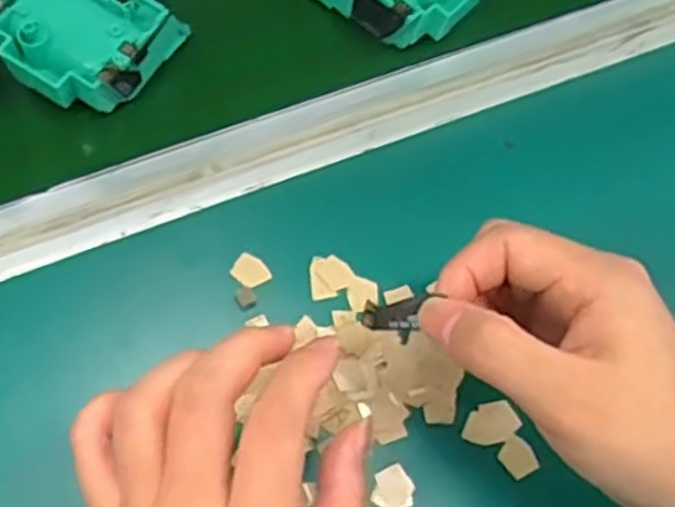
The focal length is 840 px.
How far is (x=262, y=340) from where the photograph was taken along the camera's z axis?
11.13 inches

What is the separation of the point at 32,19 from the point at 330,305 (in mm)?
199

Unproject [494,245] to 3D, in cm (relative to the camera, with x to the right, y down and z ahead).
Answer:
(5.6, -0.3, 31.4)

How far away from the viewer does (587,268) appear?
30.1 centimetres

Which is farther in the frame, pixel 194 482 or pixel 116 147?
pixel 116 147

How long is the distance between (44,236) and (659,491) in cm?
27.9

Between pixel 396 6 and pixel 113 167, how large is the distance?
161 millimetres

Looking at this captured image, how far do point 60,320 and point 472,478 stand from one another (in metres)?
0.200

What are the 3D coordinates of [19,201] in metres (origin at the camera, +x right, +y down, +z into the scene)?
(-0.158, -0.026, 0.402)

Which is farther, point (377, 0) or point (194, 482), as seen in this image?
point (377, 0)

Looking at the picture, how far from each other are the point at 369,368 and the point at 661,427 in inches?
5.29

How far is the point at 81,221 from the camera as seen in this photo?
0.396 meters

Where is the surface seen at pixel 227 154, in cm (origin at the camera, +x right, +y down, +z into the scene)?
(-5.5, -4.9, 41.0)

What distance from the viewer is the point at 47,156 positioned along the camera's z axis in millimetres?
417

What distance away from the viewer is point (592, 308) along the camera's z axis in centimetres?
29.7

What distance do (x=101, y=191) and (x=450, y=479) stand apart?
213 mm

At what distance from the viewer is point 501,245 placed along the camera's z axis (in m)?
0.313

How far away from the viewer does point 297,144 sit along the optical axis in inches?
16.39

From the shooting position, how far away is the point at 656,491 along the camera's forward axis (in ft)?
0.945

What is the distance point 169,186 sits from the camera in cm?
40.6
